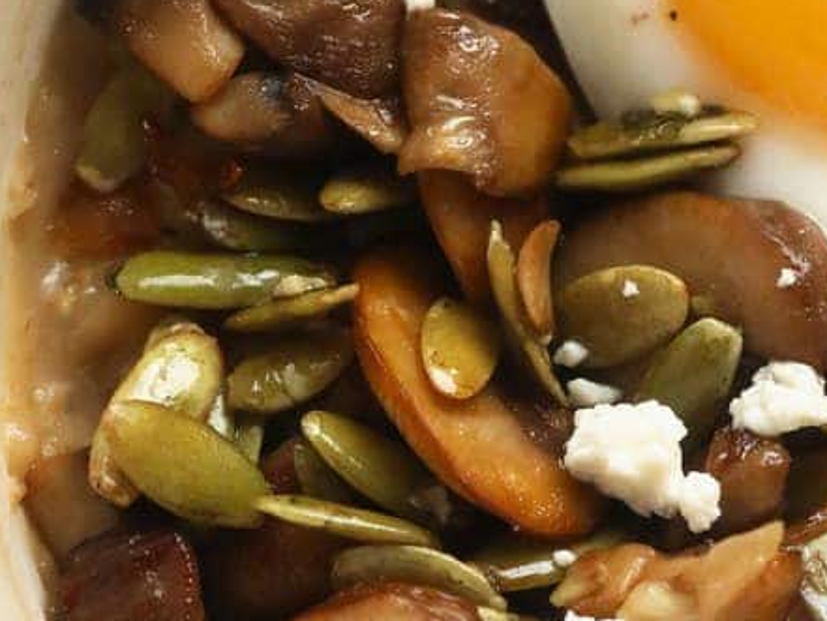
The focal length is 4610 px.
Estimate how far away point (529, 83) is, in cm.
33.2
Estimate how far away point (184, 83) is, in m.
0.327
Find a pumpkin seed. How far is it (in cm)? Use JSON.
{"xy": [218, 280], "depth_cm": 32.9}
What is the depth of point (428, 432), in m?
0.328
